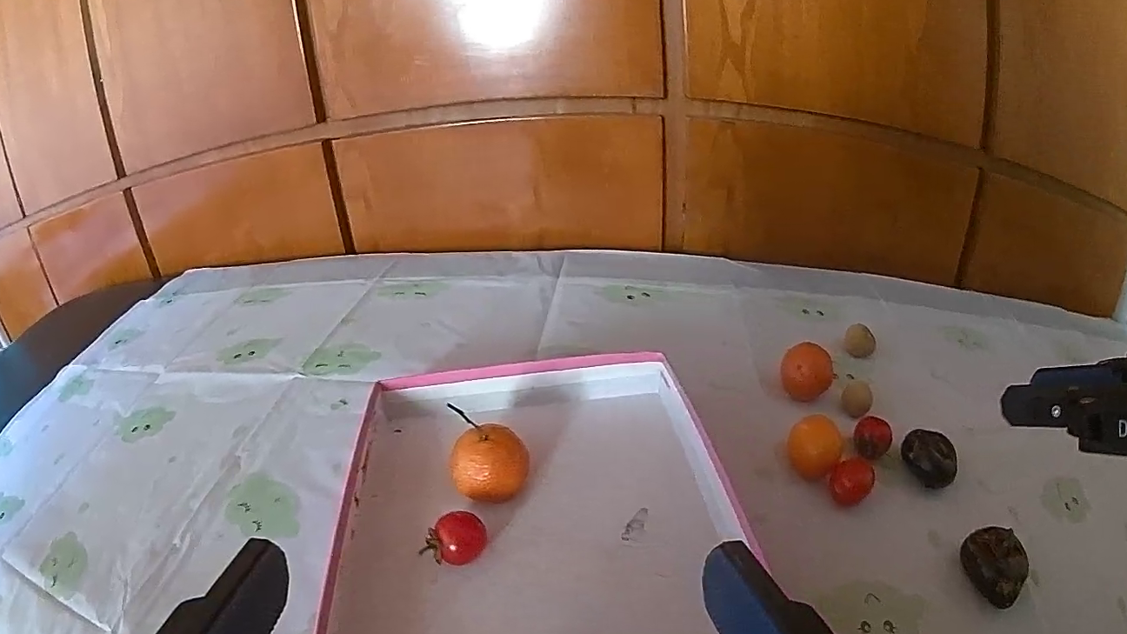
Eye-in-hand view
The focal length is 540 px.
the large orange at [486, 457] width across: 0.039 m
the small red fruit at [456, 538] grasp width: 0.025 m
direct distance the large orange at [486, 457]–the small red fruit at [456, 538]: 0.045 m
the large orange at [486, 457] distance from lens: 0.263 m
